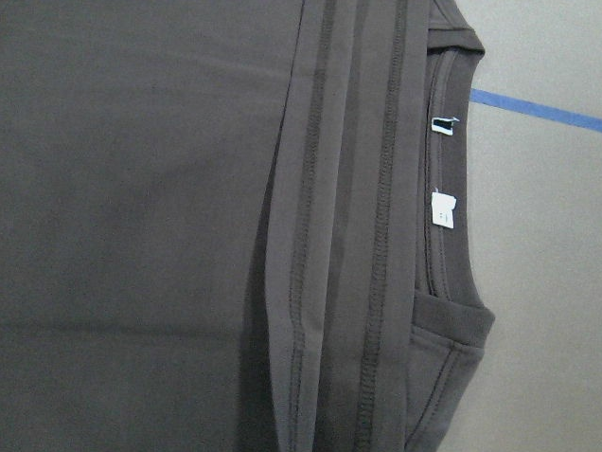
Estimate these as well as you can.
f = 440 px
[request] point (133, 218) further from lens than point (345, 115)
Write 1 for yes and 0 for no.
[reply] 0
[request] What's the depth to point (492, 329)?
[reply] 21.8 centimeters.
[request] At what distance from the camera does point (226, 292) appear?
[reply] 20.7 centimeters.
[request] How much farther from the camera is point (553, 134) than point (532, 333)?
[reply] 4.8 centimeters.
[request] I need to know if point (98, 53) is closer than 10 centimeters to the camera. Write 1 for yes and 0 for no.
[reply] 0
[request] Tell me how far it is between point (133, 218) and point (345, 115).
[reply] 12.9 centimeters.
